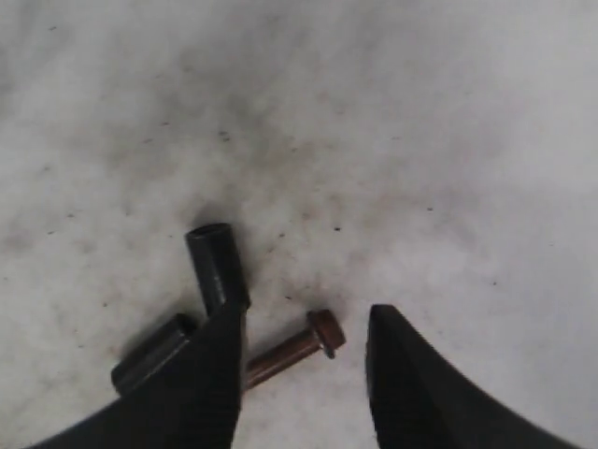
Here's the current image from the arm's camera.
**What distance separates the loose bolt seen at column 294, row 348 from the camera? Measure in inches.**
7.4

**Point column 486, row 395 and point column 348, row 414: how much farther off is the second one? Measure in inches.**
5.0

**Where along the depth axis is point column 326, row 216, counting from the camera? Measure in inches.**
7.4

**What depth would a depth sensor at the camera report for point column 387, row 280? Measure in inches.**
7.7

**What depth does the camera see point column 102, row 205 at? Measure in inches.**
7.1

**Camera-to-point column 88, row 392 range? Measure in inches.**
7.6

